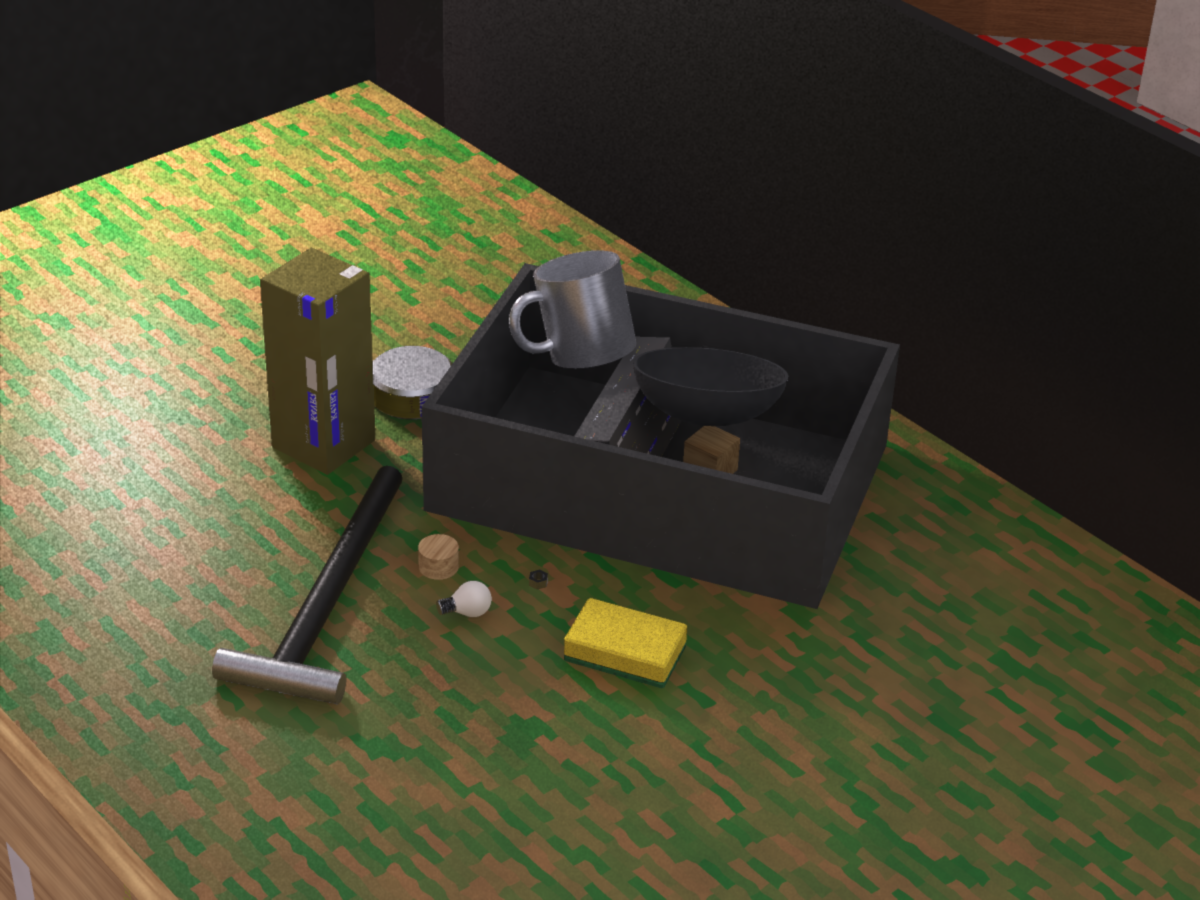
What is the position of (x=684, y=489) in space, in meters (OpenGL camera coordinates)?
(0.074, -0.035, -1.980)

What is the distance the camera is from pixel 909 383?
2.420 m

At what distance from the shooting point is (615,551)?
6.722 ft

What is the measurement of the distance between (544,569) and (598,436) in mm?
130

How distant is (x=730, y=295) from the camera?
260.0cm

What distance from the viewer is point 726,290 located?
260.2cm

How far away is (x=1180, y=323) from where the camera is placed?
209.6 centimetres

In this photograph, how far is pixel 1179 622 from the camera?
200.7cm

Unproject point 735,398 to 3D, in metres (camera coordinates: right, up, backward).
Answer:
(0.121, 0.046, -2.018)

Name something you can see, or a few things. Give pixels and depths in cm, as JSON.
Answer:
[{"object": "can", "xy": [407, 379], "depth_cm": 220.8}, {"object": "cylinder", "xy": [438, 556], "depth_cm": 201.3}]

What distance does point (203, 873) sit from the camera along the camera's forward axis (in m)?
1.738

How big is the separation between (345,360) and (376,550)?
182 millimetres

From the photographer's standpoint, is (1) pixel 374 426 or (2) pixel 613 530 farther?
(1) pixel 374 426

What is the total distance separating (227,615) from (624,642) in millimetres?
352

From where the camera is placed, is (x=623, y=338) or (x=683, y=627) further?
(x=623, y=338)

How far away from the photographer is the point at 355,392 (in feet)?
6.970

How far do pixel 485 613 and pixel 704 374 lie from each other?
33.3 cm

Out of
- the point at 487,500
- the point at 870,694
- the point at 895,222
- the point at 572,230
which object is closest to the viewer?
the point at 870,694
